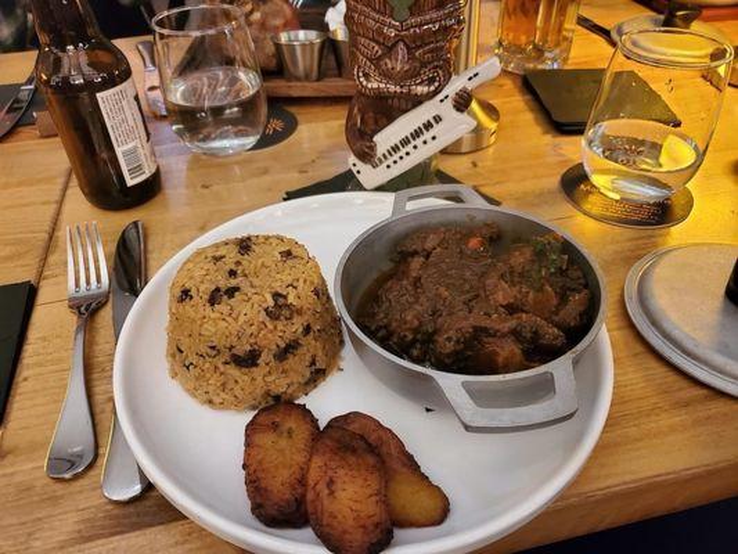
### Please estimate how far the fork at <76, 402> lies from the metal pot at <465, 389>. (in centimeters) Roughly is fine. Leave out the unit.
24

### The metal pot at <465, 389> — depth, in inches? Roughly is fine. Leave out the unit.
18

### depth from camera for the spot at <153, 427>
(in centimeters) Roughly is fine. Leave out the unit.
52

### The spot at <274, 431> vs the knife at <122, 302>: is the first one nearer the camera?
yes

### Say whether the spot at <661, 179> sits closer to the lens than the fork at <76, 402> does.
no

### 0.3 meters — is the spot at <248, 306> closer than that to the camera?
no

